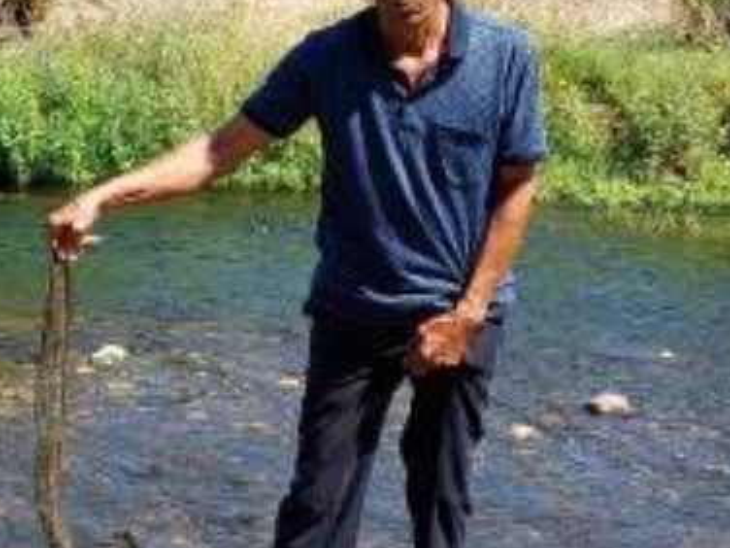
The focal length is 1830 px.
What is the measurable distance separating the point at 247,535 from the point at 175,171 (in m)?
2.41

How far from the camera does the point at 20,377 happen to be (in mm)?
9276

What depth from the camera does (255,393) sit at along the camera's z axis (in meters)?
9.16

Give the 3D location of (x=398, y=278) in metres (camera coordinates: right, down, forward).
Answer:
(0.09, 0.01, 4.99)

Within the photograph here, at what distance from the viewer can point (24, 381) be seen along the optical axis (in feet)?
30.2

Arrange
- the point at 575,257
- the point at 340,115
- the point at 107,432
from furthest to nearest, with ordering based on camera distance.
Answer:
the point at 575,257, the point at 107,432, the point at 340,115

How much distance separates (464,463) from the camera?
17.6ft

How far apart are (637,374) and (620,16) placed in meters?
10.0

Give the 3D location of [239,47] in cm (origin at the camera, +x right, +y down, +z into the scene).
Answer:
(-106, -190, 1538)

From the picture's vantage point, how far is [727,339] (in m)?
10.8

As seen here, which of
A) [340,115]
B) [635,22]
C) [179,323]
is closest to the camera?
[340,115]

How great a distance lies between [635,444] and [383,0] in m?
4.30

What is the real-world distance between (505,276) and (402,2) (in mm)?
886

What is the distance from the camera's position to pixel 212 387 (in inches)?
363

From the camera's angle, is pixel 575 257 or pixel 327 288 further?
pixel 575 257

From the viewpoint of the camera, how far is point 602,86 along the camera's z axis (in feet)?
51.0

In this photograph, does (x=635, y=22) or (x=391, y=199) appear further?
(x=635, y=22)

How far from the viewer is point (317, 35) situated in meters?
4.97

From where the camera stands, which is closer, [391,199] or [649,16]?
[391,199]

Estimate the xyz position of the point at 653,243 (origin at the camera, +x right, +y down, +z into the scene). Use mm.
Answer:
(2028, -214, 13366)

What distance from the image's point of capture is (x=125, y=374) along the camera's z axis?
9.37 m

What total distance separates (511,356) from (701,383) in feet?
3.31

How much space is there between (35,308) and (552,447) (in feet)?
12.5
